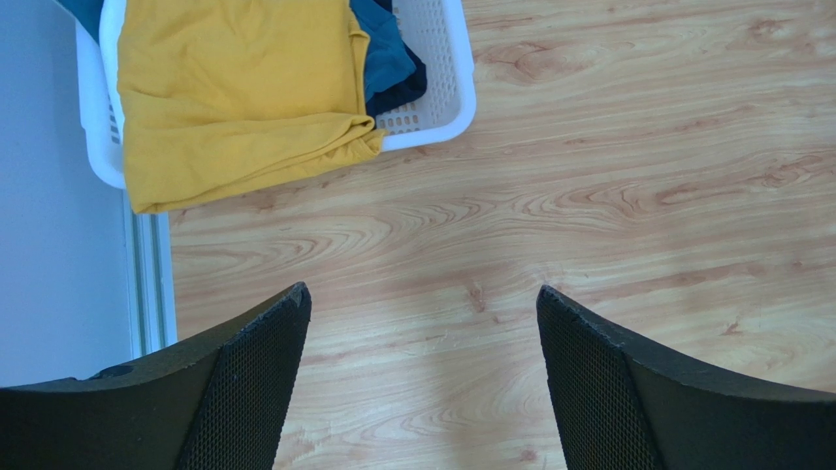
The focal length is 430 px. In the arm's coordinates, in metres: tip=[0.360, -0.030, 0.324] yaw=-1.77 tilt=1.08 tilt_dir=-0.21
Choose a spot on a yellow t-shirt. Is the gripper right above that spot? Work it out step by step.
Yellow t-shirt: pixel (239, 85)
Where the gripper would land: (420, 315)
Error right in the image ≈ -0.164 m
Error up in the image ≈ 0.196 m
Image right, in the arm's axes = (cos(yaw), sin(yaw)) = (cos(-1.77), sin(-1.77)) = (-0.198, -0.980)
Image up, in the arm's axes = (-sin(yaw), cos(yaw)) = (0.980, -0.198)
Move = error right × image right + error up × image up = -0.164 × (-0.198, -0.980) + 0.196 × (0.980, -0.198) = (0.225, 0.122) m
Target = tip + move = (0.360, -0.030) + (0.225, 0.122) = (0.585, 0.092) m
Length of the move = √(0.225² + 0.122²) = 0.256 m
Lined up (within 0.02 m)? 0.256 ≥ 0.02, so no
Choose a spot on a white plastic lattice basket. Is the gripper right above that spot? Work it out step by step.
White plastic lattice basket: pixel (419, 115)
Where the gripper would land: (420, 315)
Error right in the image ≈ -0.004 m
Error up in the image ≈ 0.226 m
Image right, in the arm's axes = (cos(yaw), sin(yaw)) = (cos(-1.77), sin(-1.77)) = (-0.198, -0.980)
Image up, in the arm's axes = (-sin(yaw), cos(yaw)) = (0.980, -0.198)
Move = error right × image right + error up × image up = -0.004 × (-0.198, -0.980) + 0.226 × (0.980, -0.198) = (0.222, -0.041) m
Target = tip + move = (0.360, -0.030) + (0.222, -0.041) = (0.582, -0.071) m
Length of the move = √(0.222² + (-0.041)²) = 0.226 m
Lined up (within 0.02 m)? 0.226 ≥ 0.02, so no
